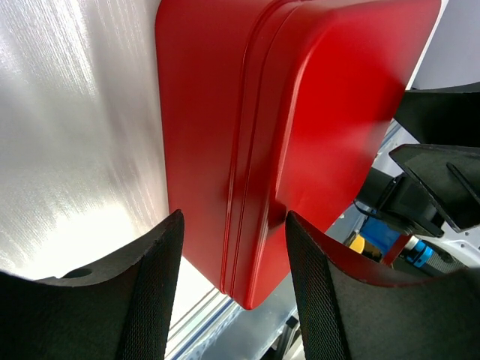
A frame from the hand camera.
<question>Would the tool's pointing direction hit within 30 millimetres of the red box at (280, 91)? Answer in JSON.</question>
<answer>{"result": false}</answer>
